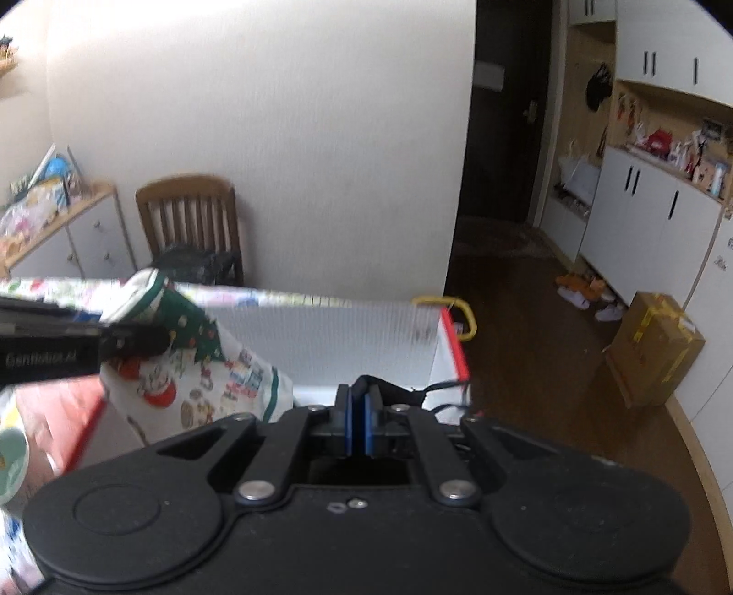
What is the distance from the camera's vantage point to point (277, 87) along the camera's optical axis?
0.87m

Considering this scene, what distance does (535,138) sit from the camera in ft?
7.45

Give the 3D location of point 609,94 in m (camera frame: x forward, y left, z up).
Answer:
(1.654, -1.918, 1.665)

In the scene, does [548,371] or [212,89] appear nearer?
[212,89]

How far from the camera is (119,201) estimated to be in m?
1.06

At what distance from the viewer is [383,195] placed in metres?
1.09

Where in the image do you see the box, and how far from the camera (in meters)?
[347, 333], 0.311 meters

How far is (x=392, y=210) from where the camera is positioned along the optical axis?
112.1 cm

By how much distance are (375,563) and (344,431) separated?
57mm

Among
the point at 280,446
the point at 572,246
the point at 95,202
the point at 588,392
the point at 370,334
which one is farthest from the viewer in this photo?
the point at 572,246

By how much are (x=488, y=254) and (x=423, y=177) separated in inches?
55.43

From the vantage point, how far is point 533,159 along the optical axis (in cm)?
238.1

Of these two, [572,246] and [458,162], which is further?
[572,246]

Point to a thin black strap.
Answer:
[398, 389]

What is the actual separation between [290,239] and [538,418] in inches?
46.51

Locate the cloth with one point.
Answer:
(201, 371)

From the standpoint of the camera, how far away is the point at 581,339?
1554 millimetres

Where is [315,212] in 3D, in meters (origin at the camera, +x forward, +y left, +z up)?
(1.127, 0.147, 0.342)

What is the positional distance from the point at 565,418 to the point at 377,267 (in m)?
0.99

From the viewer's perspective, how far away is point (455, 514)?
4.9cm
